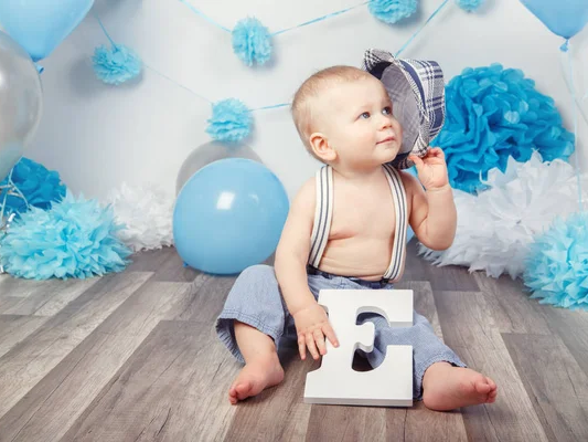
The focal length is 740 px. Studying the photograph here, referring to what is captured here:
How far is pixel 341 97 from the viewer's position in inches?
56.9

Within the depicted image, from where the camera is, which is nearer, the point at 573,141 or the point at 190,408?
the point at 190,408

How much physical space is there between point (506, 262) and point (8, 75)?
1.40 meters

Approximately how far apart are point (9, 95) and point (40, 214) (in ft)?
1.29

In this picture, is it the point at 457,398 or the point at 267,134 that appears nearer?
the point at 457,398

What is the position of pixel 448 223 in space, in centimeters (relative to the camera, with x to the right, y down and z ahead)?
(32, 1, 153)

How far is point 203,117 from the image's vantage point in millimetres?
2615

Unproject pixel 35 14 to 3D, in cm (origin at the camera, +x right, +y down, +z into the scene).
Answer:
(-70, -55, 202)

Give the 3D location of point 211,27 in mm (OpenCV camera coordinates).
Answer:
(-281, -658, 2532)

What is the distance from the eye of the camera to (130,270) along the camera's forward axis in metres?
2.20

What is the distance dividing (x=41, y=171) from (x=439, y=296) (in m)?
1.34

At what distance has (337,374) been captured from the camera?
4.39ft

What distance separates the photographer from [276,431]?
1.21 metres

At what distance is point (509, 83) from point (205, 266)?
108 centimetres

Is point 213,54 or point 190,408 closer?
point 190,408

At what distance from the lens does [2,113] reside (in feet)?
6.15

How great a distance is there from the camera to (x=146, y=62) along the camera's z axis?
259cm

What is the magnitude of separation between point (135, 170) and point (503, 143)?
1.29 m

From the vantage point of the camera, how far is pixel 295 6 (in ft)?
8.16

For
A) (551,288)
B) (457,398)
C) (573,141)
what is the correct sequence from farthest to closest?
(573,141)
(551,288)
(457,398)

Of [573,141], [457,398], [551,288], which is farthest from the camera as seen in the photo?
[573,141]

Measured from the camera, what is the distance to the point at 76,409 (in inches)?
51.4

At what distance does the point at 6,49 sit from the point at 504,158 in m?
1.44
